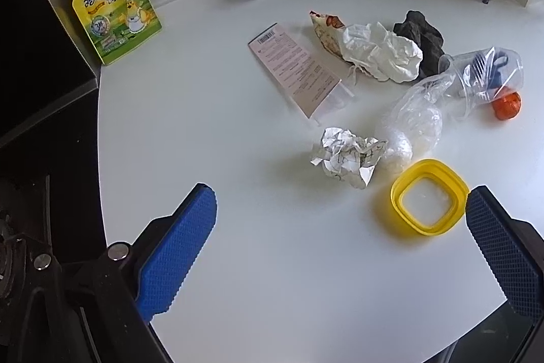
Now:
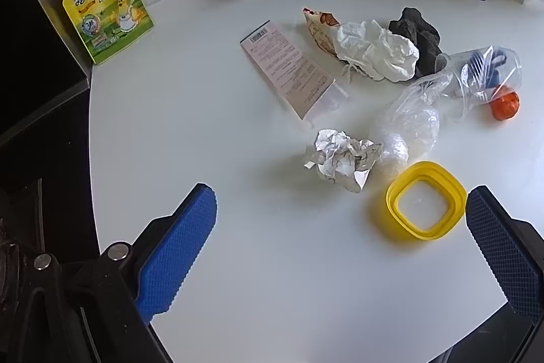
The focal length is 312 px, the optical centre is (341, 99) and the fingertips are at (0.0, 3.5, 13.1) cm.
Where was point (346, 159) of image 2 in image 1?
[352, 156]
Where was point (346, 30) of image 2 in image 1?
[351, 32]
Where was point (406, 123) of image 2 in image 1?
[410, 121]
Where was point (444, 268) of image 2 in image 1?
[446, 264]
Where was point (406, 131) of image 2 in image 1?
[410, 129]
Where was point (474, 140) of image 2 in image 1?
[477, 139]
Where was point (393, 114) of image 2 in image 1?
[398, 112]
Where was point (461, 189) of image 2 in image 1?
[464, 186]
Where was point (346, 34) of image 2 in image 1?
[351, 36]
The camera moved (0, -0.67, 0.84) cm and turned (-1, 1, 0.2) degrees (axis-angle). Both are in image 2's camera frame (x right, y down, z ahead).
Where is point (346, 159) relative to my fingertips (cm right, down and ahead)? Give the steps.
Same point in image 1: (352, 156)
Lens distortion: too large to triangulate
Estimated depth ≈ 27.4 cm
Right of the camera = (x - centre x) · depth / focal length = (346 - 341) · 27.4 / 312 = 0.4 cm
Down from the camera = (y - centre y) · depth / focal length = (159 - 99) · 27.4 / 312 = 5.3 cm
From the fingertips = (right, down, depth) - fingertips = (0.4, 5.3, 27.4) - (0.0, 3.5, 13.1) = (0.4, 1.8, 14.3) cm
Would closing now pinch that exact spot? no
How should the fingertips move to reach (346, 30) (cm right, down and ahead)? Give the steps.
Same point in image 1: (351, 32)
Lens distortion: small
Without the rotation = (351, 32) rotated by (1, -1, -0.2) degrees = (345, 26)
Shift in y = 26 - 30 = -4 px, too small to triangulate
Estimated depth ≈ 37.2 cm
Right of the camera ≈ 0.6 cm
Down from the camera ≈ -8.4 cm
From the fingertips = (right, down, depth) - fingertips = (0.6, -8.4, 37.2) - (0.0, 3.5, 13.1) = (0.6, -11.9, 24.1) cm
Would closing now pinch that exact spot? no
